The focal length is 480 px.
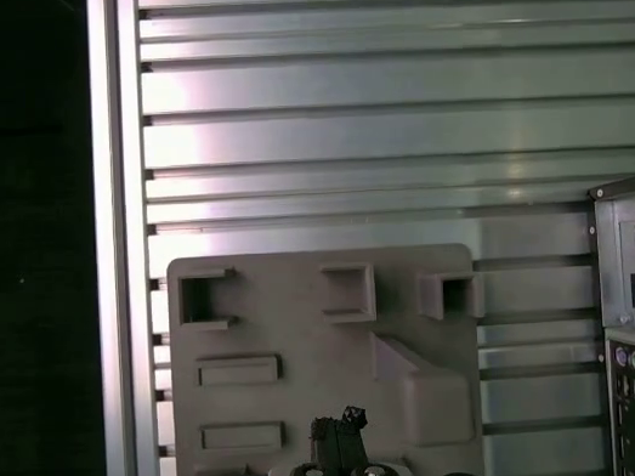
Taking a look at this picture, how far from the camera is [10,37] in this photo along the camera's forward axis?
1.169 m

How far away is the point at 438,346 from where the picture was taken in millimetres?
342

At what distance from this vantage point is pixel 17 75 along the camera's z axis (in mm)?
1163

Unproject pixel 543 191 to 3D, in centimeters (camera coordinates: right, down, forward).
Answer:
(16.6, -3.4, 35.8)

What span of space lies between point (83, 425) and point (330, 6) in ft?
3.692

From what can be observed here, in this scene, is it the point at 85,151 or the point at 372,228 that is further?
the point at 85,151

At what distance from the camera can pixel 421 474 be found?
336mm

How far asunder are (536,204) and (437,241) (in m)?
0.079

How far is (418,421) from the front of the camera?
0.657ft

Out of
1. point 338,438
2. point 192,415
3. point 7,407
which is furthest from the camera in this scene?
point 7,407

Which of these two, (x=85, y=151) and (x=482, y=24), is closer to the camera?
(x=482, y=24)

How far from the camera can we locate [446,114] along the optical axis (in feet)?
1.171

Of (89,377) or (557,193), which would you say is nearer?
(557,193)

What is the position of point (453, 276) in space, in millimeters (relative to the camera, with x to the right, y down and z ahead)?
(86, 24, 306)

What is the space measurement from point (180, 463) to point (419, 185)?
0.261m

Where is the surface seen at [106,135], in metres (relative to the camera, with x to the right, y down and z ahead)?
(-0.153, -0.074, 0.345)

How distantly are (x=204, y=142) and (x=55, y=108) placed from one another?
1014 millimetres

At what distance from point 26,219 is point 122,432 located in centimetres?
100.2

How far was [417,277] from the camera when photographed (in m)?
0.343

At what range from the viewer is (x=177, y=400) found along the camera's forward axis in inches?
13.03

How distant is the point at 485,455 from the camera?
0.345 m

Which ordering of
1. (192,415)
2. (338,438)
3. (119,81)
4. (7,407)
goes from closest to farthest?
1. (338,438)
2. (192,415)
3. (119,81)
4. (7,407)

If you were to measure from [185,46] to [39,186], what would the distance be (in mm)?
981
